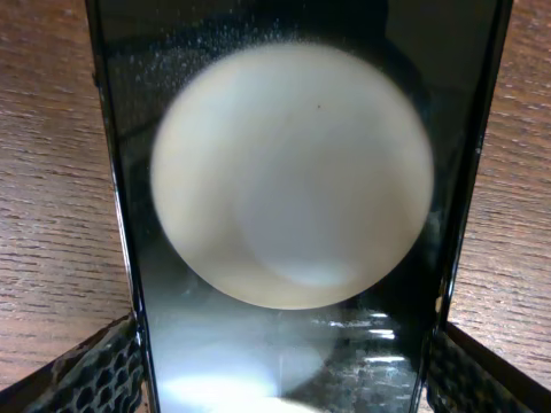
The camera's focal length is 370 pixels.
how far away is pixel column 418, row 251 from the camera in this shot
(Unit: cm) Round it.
approximately 8 cm

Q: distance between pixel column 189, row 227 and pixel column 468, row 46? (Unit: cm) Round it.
approximately 6 cm

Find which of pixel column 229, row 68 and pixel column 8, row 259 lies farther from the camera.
pixel column 8, row 259

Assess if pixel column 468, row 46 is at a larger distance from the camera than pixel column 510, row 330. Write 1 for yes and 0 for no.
0

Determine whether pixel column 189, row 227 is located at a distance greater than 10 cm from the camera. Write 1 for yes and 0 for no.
0

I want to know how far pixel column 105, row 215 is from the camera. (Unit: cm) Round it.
approximately 9 cm

